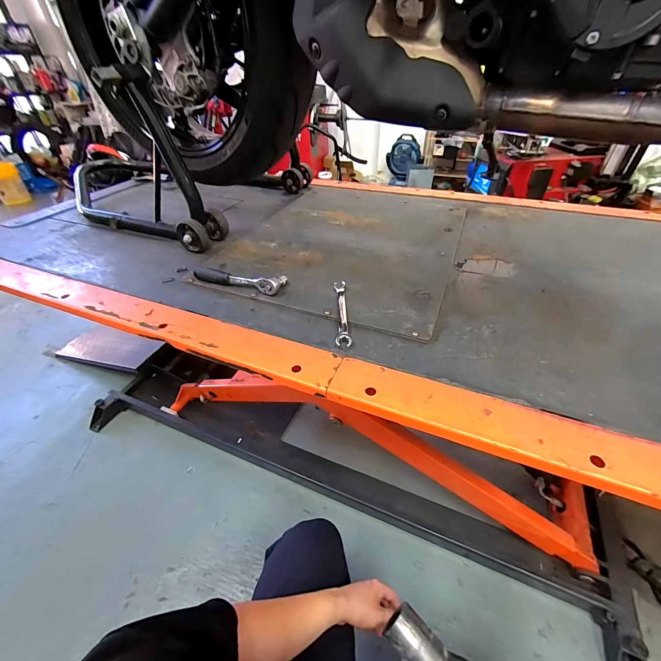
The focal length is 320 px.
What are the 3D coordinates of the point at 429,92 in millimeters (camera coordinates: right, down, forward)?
(141, -338, 451)

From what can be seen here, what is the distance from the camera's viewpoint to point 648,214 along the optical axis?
2.729ft

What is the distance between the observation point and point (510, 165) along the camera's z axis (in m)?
2.13

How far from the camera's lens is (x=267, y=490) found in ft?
3.58

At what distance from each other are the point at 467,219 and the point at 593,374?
54.7 cm

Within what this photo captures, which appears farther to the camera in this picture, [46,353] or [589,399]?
[46,353]

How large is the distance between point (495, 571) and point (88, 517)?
50.30 inches

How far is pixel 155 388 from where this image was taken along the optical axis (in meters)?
1.41

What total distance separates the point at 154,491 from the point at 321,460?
1.965 ft

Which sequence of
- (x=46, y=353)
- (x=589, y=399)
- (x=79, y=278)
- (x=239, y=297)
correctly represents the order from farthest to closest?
1. (x=46, y=353)
2. (x=79, y=278)
3. (x=239, y=297)
4. (x=589, y=399)

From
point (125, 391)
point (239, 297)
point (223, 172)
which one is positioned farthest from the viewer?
point (125, 391)

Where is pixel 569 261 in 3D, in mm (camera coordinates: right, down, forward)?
(505, -145, 672)

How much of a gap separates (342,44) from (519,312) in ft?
1.62

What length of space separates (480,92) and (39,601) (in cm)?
162.2

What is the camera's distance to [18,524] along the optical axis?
98.6 centimetres

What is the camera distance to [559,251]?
0.70m

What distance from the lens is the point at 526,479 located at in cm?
102.8

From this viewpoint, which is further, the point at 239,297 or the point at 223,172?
the point at 223,172

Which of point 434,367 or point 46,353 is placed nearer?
point 434,367

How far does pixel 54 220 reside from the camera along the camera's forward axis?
0.92 meters

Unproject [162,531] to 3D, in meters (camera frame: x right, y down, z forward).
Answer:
(-0.557, 0.664, 1.053)

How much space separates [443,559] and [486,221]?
0.96 m

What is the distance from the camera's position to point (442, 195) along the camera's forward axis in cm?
100.1
